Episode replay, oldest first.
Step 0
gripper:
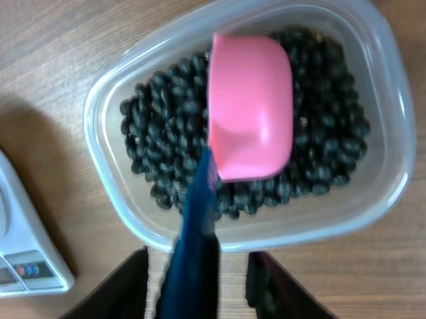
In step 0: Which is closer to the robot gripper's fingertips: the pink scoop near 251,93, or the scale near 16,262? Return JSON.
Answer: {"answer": "pink scoop"}
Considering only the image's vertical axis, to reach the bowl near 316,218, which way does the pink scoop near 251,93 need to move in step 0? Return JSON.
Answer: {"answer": "down"}
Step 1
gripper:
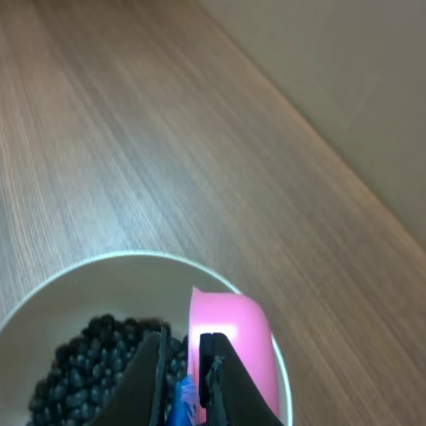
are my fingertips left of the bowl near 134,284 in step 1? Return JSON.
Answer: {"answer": false}
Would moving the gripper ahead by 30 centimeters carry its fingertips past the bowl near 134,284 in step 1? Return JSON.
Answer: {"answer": true}
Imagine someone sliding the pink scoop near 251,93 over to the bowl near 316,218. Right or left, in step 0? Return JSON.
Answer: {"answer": "right"}
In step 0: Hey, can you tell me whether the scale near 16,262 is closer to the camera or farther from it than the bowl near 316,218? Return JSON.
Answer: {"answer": "farther"}
